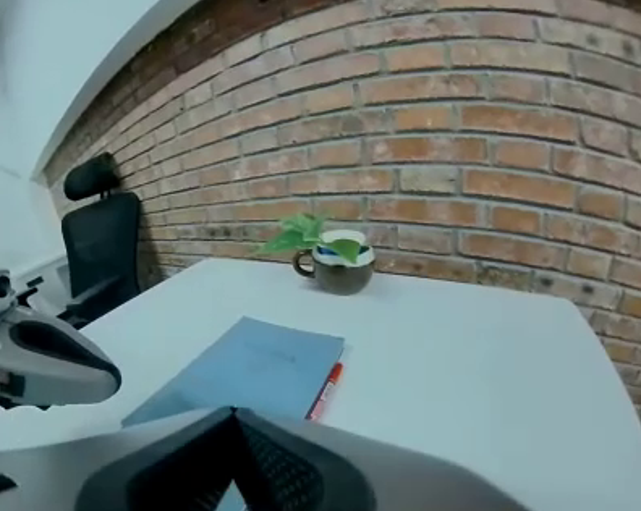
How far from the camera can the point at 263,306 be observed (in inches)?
14.84

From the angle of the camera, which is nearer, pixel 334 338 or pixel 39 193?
pixel 334 338

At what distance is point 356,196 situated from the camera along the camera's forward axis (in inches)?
21.96

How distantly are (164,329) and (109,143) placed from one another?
3.437 feet

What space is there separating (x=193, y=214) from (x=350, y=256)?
0.647m

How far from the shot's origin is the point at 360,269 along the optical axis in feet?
1.251

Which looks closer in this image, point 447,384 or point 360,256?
point 447,384

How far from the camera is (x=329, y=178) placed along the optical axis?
0.565 metres

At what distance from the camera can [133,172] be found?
0.796 meters

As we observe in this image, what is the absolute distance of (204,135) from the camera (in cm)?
63.3

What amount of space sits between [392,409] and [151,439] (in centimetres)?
21.1

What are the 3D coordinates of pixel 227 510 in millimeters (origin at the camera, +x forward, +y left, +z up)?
(106, 49, -174)

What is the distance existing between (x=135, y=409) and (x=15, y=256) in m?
2.496

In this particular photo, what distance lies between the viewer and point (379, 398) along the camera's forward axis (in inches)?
8.56

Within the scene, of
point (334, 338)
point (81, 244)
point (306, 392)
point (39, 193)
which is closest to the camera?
point (306, 392)

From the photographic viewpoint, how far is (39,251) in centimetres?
112.8

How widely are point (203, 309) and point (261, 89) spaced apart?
52.6cm

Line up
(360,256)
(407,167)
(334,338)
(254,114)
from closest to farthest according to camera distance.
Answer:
1. (334,338)
2. (360,256)
3. (407,167)
4. (254,114)

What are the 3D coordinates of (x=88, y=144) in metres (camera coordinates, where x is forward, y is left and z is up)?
(0.861, 1.129, 0.644)

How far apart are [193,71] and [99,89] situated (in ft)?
1.709

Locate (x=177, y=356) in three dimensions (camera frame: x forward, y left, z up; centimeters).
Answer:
(25.8, 17.8, -12.9)

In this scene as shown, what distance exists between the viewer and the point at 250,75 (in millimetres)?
530

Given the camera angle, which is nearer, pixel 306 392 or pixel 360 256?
pixel 306 392
